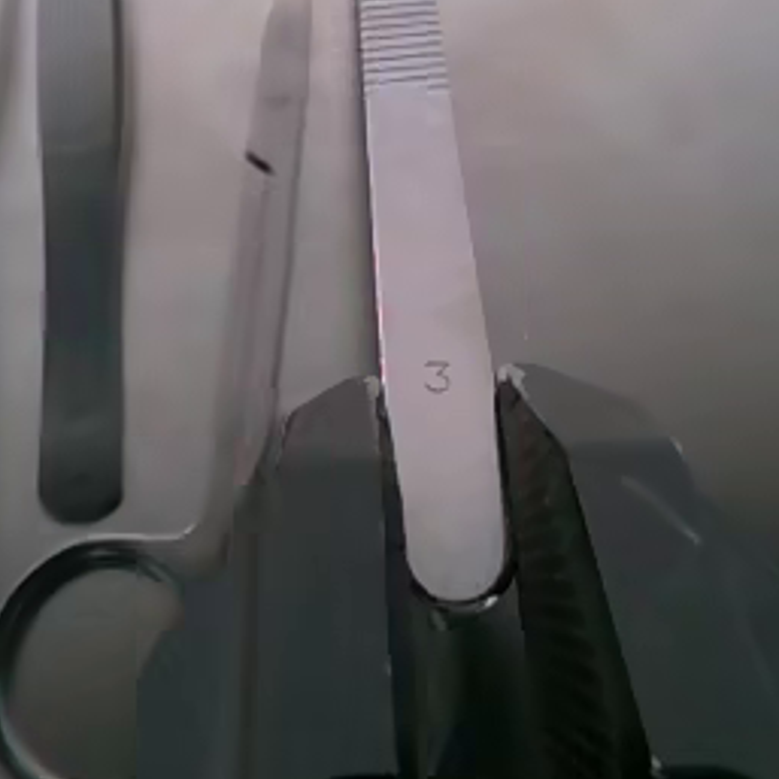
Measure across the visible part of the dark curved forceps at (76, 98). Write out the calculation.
Real size ≈ 1.0 cm
Edge pixels: (37, 96), (125, 101)
Size in the image = √((125 - 37)² + (101 - 96)²) = 88 px
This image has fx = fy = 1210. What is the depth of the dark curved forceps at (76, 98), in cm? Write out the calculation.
Distance = focal length × real size / size in the image = 1210 × 1.0 / 88 = 13.8 cm
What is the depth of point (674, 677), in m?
0.06
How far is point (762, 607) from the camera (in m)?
0.07
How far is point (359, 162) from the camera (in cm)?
13.3
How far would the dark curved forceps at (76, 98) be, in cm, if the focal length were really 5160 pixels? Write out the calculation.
Distance = focal length × real size / size in the image = 5160 × 1.0 / 88 = 58.6 cm
